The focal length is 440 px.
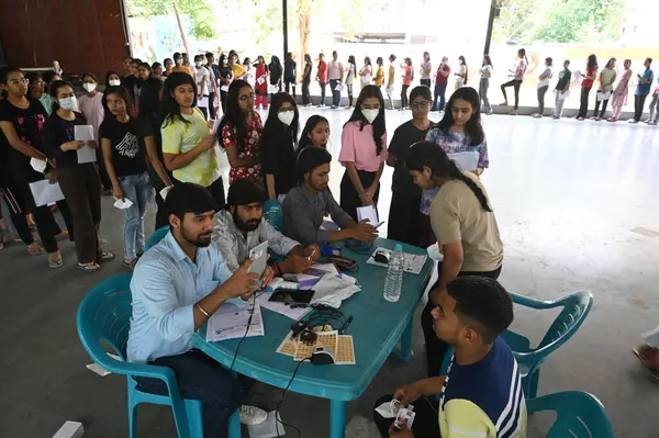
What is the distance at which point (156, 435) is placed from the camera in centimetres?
221

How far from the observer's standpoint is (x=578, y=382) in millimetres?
2682

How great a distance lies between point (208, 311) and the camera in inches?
69.9

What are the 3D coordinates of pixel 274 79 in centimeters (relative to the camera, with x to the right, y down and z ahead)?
(-161, -406, 1274)

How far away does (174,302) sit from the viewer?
5.91 ft

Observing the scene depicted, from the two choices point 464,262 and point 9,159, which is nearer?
point 464,262

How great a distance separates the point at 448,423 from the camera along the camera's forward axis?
1.32 meters

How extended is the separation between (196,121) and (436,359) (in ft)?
7.73

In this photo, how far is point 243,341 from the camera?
5.74 ft

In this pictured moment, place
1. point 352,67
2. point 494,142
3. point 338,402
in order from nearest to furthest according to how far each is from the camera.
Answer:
point 338,402, point 494,142, point 352,67

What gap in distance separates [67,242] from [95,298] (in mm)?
2871

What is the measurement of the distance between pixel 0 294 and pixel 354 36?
12867 millimetres

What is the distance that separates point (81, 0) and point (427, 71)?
952cm

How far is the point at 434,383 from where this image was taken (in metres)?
1.76

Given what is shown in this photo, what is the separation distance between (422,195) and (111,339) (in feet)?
7.51

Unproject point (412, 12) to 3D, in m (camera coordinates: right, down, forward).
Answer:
(2.53, -6.29, 13.34)

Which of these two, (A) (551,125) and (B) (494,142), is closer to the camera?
(B) (494,142)

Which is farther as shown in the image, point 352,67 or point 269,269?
point 352,67

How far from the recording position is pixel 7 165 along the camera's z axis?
3.74 metres

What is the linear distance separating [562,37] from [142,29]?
38.8 ft

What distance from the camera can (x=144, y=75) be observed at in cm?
797

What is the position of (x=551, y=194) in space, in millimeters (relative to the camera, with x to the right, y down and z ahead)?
(3052, -332, 6008)

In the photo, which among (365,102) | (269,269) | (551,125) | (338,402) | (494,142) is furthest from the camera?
(551,125)
